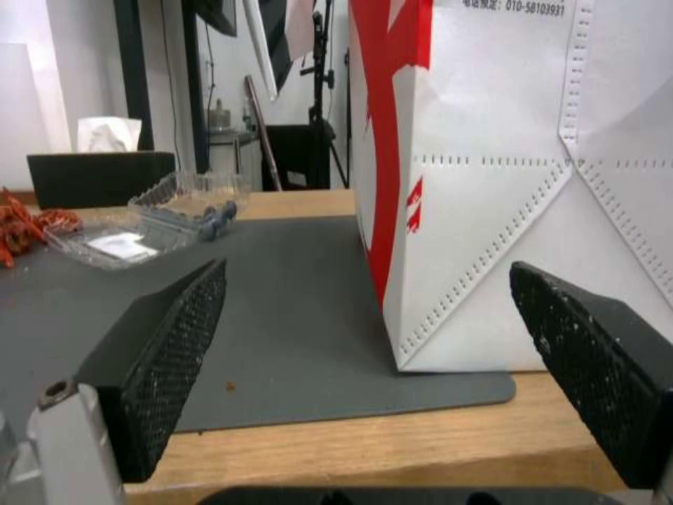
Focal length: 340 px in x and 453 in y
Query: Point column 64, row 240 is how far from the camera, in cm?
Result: approx. 44.0 centimetres
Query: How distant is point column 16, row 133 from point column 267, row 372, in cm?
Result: approx. 80.7 centimetres
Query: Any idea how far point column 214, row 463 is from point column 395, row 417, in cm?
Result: approx. 8.6 centimetres
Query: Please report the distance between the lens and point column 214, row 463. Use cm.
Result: approx. 15.0 centimetres
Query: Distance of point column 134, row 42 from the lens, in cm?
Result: approx. 81.4 centimetres
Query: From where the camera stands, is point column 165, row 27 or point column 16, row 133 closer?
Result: point column 16, row 133
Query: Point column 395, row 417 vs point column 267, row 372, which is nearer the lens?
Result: point column 395, row 417
